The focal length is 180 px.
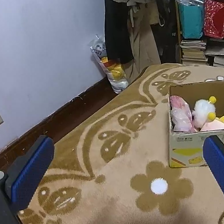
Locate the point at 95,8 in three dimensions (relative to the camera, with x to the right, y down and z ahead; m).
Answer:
(-0.149, -0.806, 1.225)

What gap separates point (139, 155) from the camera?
381 millimetres

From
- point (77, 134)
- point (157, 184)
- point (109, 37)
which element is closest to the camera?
point (157, 184)

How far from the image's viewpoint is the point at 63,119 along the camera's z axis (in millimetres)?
1322

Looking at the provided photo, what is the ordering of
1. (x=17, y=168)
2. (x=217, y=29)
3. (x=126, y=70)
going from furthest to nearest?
(x=126, y=70) > (x=217, y=29) > (x=17, y=168)

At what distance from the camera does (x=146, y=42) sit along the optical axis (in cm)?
122.7

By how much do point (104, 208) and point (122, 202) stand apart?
0.115 feet

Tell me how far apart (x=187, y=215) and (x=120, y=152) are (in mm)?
202

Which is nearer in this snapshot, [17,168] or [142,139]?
[17,168]

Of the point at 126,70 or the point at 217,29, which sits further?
the point at 126,70

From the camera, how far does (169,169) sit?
336mm

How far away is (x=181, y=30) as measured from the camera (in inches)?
44.36

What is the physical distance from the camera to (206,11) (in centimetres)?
90.1

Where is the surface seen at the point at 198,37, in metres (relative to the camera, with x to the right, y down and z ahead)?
(0.605, -0.510, 1.055)

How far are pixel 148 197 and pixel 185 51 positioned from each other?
3.860 ft

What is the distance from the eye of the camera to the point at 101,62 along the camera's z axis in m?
1.298

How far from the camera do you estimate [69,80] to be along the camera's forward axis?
128.7cm

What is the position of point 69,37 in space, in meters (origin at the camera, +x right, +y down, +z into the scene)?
(-0.316, -0.520, 1.167)

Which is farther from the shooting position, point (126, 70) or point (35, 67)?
point (126, 70)

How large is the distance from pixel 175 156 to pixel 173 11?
1.268 meters

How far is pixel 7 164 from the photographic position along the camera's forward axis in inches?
40.54

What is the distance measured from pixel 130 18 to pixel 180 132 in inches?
42.14

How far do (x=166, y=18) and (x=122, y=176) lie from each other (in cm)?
129.1
